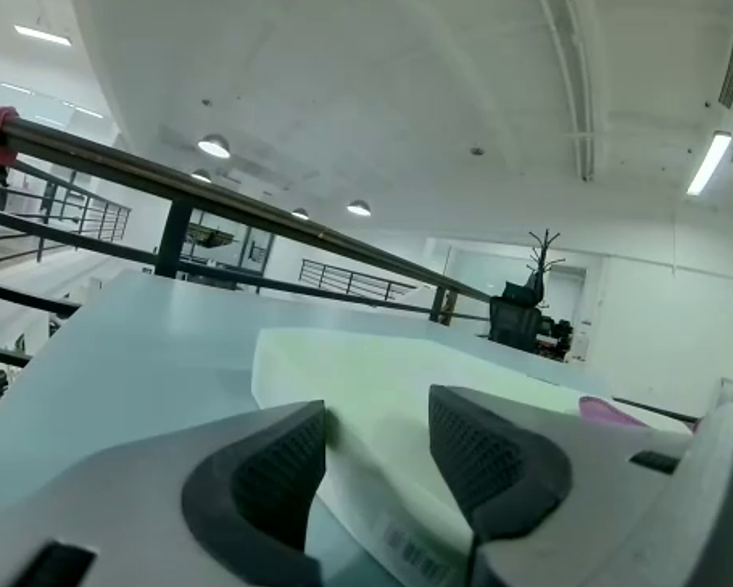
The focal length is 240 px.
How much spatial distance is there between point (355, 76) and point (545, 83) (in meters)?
2.299

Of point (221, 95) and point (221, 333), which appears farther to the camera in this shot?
point (221, 95)

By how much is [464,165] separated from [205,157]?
5.444 m

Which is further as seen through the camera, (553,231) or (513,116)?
(553,231)

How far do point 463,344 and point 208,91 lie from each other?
4.743m

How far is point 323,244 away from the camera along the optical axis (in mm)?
883

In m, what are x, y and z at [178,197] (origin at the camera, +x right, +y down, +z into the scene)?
(-0.506, -0.245, 0.536)

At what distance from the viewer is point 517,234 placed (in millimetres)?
3660

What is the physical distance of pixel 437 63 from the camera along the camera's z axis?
6.558 ft

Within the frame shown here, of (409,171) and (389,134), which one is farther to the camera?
(409,171)

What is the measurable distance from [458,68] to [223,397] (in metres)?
3.365

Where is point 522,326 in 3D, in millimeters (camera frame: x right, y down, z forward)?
(1293, 293, 1802)

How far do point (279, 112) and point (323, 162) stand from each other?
1451 millimetres

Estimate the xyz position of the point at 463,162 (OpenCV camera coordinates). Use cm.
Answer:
(167.1, -228.6, 369.8)

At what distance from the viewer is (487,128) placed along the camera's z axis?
2.771 metres

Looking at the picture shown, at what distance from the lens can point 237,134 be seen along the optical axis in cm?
389.4

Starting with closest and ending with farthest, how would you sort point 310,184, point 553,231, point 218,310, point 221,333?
1. point 221,333
2. point 218,310
3. point 553,231
4. point 310,184

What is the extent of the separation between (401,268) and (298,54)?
3.102 meters

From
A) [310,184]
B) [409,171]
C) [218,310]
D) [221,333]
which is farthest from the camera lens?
[310,184]

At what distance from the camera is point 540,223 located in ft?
11.264

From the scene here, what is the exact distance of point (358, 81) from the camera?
250.9cm

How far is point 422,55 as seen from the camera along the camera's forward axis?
76.59 inches

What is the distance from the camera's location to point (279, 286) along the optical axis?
81.9cm
